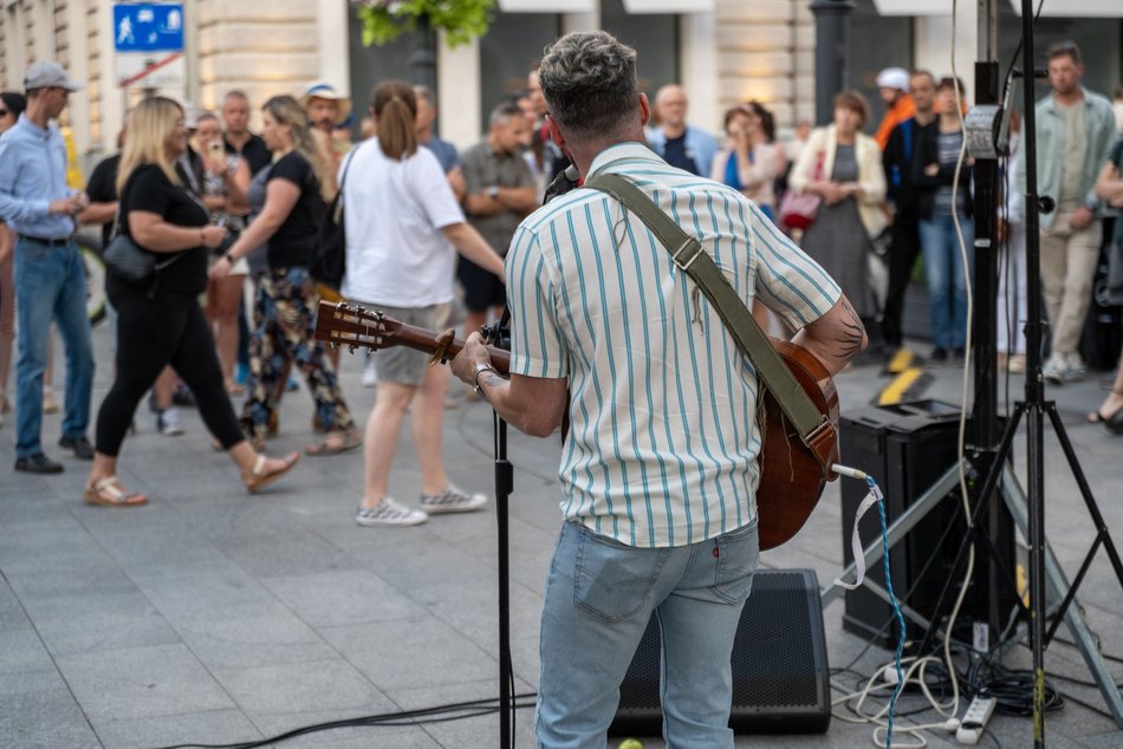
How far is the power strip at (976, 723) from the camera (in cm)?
445.3
